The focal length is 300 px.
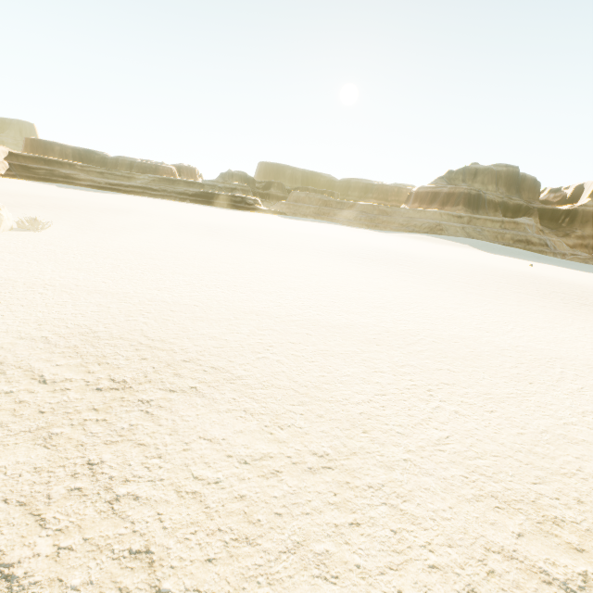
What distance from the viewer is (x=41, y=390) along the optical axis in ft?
15.5

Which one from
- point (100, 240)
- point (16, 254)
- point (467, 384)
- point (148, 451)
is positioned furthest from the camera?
point (100, 240)

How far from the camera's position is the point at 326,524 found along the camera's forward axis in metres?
3.30

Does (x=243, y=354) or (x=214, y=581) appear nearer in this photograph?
(x=214, y=581)

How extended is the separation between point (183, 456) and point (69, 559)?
138 cm

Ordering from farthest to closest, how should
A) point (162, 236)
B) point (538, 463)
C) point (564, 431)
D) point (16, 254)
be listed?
1. point (162, 236)
2. point (16, 254)
3. point (564, 431)
4. point (538, 463)

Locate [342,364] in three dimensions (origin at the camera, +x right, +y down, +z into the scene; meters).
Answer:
(1.07, 1.59, 6.91)

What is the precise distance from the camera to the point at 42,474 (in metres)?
3.41

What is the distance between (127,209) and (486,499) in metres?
48.5

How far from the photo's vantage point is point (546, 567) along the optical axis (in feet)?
10.5

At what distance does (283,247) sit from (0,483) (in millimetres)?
23039

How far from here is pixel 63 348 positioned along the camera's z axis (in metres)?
5.96

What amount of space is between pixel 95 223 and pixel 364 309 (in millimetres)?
23500

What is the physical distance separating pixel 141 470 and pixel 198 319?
4980mm

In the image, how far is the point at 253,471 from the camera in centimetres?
384

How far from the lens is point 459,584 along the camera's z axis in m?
2.92

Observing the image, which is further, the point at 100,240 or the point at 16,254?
the point at 100,240

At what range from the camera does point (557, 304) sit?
57.9 ft

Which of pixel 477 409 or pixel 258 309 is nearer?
pixel 477 409

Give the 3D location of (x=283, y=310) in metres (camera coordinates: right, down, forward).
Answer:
(-0.42, 0.48, 9.95)

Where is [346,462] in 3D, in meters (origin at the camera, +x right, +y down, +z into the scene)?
(0.71, 2.34, 4.18)

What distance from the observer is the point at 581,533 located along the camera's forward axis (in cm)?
363

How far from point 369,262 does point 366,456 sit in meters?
20.7
